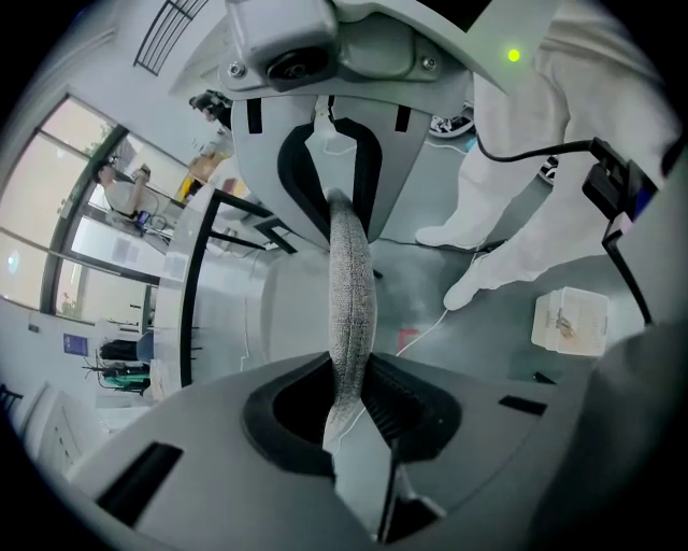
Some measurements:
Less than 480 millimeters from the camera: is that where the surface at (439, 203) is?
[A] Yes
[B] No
B
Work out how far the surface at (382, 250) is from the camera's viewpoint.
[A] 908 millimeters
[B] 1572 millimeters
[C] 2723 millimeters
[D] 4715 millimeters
A
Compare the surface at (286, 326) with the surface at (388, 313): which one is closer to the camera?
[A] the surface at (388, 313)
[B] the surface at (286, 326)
B
